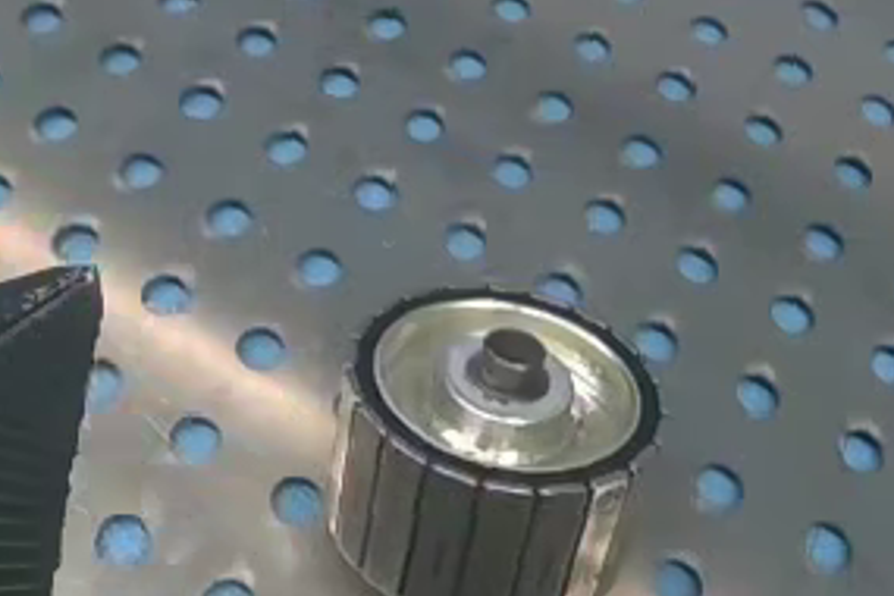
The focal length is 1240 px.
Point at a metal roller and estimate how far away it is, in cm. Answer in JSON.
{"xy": [494, 415], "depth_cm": 14.0}
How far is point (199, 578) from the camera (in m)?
0.156
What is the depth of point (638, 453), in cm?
13.8
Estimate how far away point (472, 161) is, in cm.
20.5
